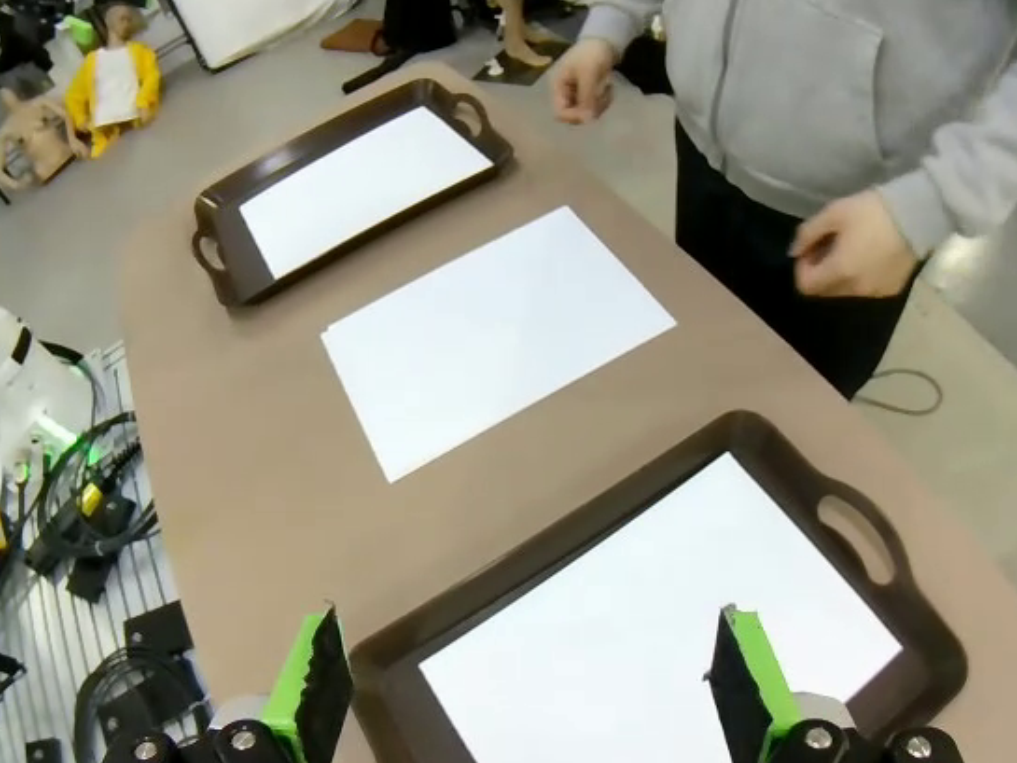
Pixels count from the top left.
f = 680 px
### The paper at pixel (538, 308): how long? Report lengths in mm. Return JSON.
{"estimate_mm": 300}

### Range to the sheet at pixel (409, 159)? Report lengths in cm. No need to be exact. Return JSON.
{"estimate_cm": 82}

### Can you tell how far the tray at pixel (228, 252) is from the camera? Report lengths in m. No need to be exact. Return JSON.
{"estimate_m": 0.79}

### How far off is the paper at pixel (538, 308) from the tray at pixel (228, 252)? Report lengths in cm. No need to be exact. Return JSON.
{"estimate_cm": 43}

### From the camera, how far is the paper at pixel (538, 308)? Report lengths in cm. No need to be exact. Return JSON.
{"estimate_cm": 66}

